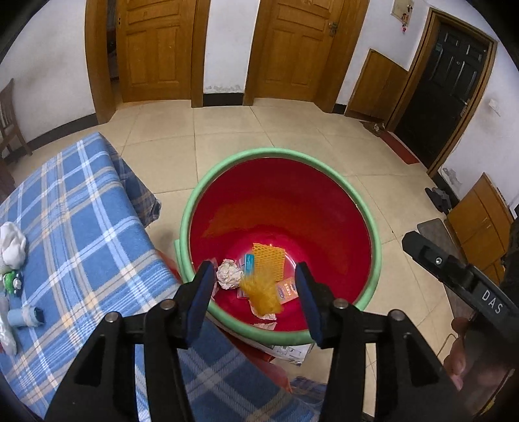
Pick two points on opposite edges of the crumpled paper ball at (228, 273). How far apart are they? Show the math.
Real size ≈ 5.8 cm
Endpoints: (223, 289), (234, 261)
Size in pixels = √((234 − 223)² + (289 − 261)²) = 30 px
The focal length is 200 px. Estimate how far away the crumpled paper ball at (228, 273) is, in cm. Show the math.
Depth = focal length × real size ÷ size in pixels = 200 × 5.8 ÷ 30 = 38.7 cm
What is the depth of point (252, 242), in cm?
44.3
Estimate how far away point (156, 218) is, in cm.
54.3
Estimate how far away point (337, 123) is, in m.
1.699
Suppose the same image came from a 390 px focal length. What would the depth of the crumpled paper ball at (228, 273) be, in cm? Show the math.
Depth = focal length × real size ÷ size in pixels = 390 × 5.8 ÷ 30 = 75.4 cm
